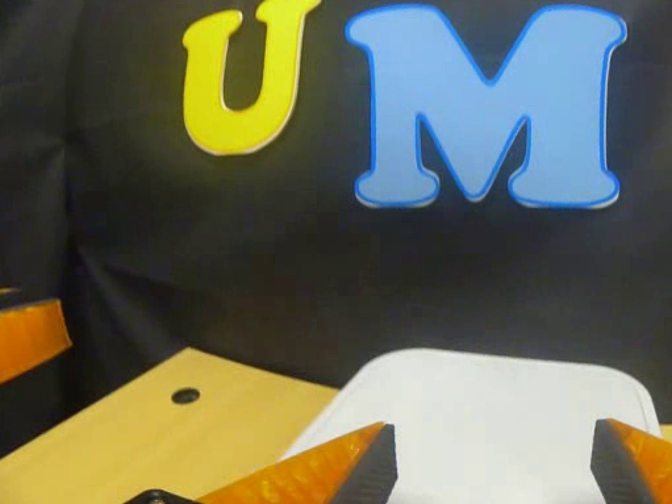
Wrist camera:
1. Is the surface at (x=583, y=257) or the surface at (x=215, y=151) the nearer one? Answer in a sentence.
From the camera's viewpoint, the closer of the surface at (x=583, y=257) and the surface at (x=215, y=151) is the surface at (x=583, y=257).
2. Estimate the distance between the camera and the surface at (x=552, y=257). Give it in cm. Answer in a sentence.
The surface at (x=552, y=257) lies at roughly 47.2 centimeters from the camera.
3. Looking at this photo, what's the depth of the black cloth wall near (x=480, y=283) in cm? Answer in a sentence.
In this image, the depth of the black cloth wall near (x=480, y=283) is roughly 52.3 centimeters.
